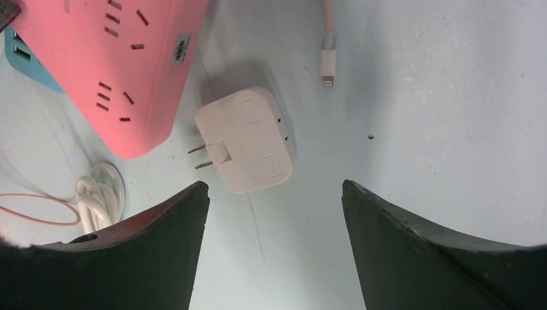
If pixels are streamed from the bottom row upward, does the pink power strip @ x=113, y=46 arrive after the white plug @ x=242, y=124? yes
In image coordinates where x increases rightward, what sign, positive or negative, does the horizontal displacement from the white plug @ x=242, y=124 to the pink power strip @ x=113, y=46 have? negative
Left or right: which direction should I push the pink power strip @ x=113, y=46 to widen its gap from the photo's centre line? left
